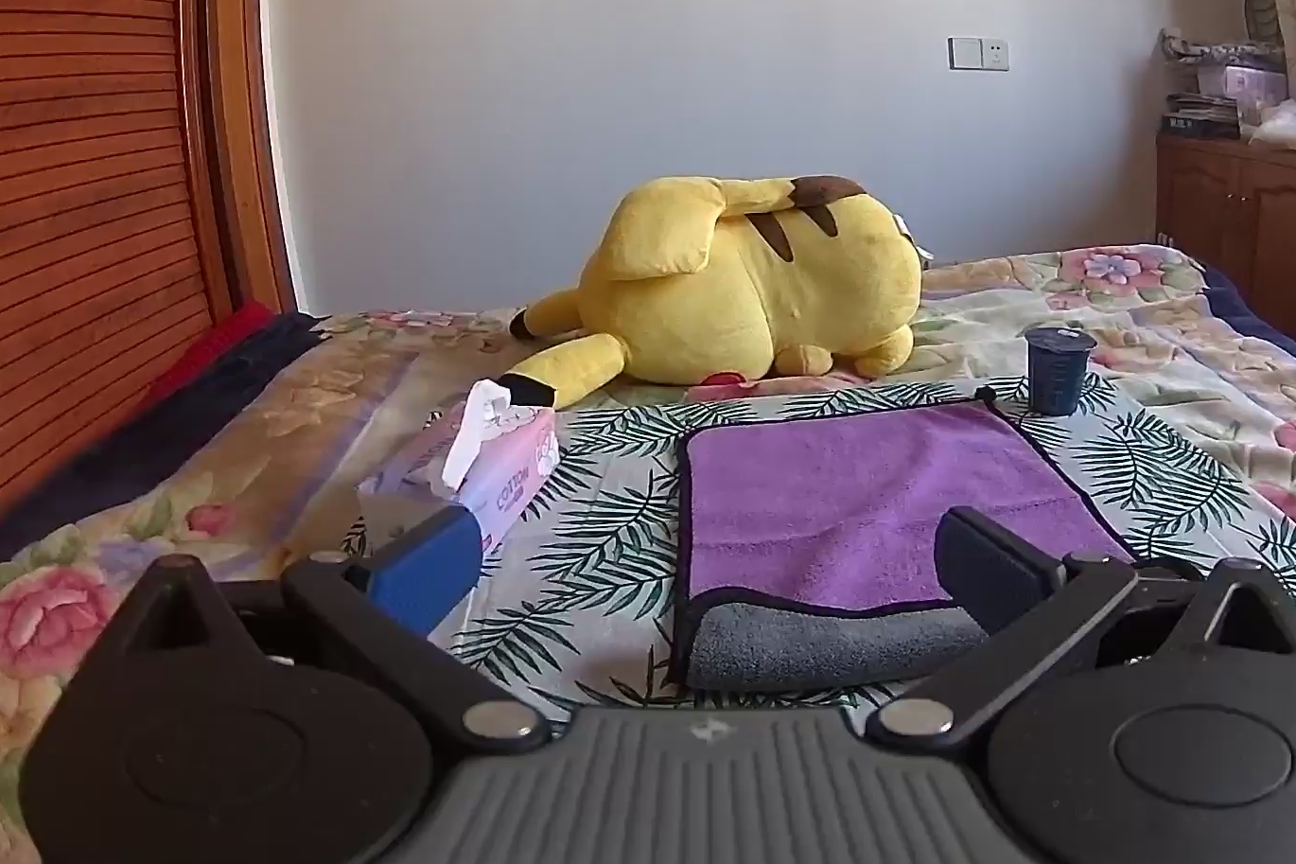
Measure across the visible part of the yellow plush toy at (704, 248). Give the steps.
True size ≈ 20.4 cm
Edges: (698, 178), (717, 373)
Size in pixels = √((717 − 698)² + (373 − 178)²) = 196 px
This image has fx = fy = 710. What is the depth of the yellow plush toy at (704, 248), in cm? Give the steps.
Depth = focal length × true size / size in pixels = 710 × 20.4 / 196 = 73.9 cm
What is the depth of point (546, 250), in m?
1.68
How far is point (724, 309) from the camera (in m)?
0.70
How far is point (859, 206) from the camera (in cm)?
73.8
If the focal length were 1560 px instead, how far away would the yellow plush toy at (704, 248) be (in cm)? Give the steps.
Depth = focal length × true size / size in pixels = 1560 × 20.4 / 196 = 162.4 cm
